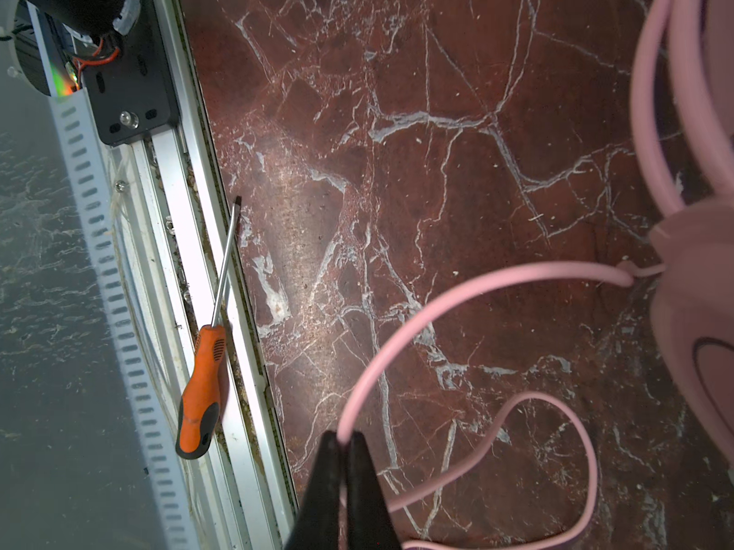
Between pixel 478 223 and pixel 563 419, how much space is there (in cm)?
14.1

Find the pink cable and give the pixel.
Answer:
[527, 272]

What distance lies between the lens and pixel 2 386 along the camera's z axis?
0.913 ft

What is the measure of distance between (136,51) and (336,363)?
0.906 ft

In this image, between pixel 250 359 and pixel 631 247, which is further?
pixel 250 359

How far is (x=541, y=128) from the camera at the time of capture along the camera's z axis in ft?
0.690

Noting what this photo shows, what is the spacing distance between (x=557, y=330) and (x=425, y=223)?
4.42 inches

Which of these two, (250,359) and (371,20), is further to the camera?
(250,359)

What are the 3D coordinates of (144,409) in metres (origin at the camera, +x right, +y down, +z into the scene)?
(-0.202, 0.114, 0.265)

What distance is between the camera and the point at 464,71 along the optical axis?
21.1 centimetres

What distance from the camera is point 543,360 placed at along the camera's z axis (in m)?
0.227

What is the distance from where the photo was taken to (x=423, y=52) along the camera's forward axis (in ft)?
0.696

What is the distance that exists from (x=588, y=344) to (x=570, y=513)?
117 millimetres

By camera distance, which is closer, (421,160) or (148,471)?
(421,160)

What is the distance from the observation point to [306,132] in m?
0.227

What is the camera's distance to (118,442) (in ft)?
0.890

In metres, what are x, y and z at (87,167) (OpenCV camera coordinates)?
(-0.242, -0.087, 0.245)

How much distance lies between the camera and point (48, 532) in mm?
292
